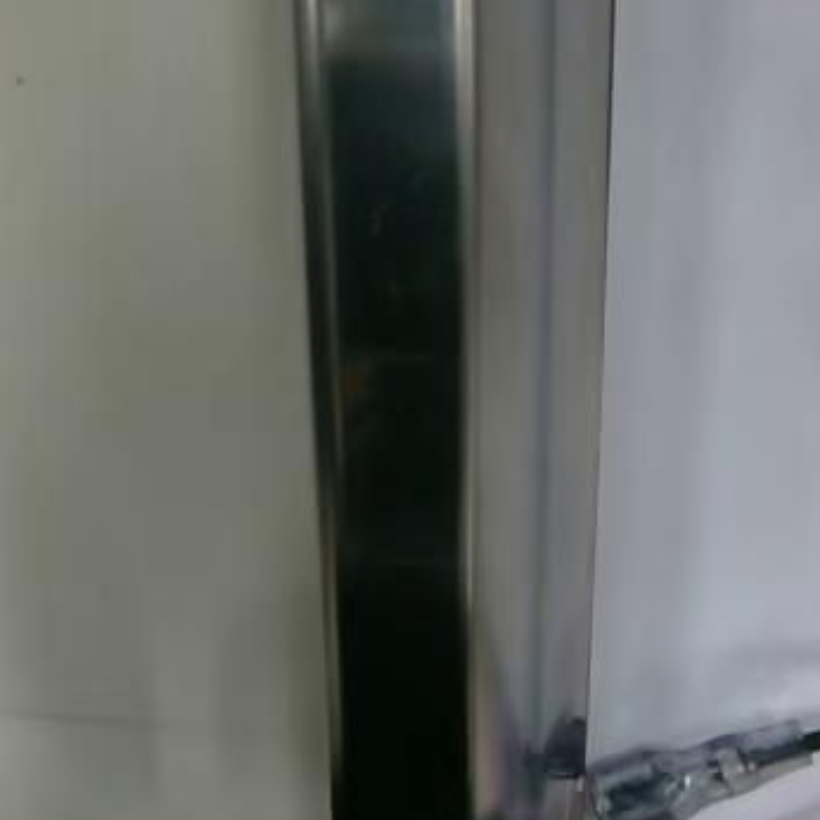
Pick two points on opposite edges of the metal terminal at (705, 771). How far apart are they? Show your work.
Actual span ≈ 2.3 cm
Edges: (596, 808), (802, 739)
Span in the image = √((802 − 596)² + (808 − 739)²) = 217 px
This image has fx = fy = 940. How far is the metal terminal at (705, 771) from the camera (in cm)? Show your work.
Depth = focal length × actual span ÷ span in the image = 940 × 2.3 ÷ 217 = 10.0 cm
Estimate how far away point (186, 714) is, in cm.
10.9
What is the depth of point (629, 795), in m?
0.101
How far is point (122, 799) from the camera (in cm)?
11.4
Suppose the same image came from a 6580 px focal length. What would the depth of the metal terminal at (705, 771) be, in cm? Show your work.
Depth = focal length × actual span ÷ span in the image = 6580 × 2.3 ÷ 217 = 69.7 cm
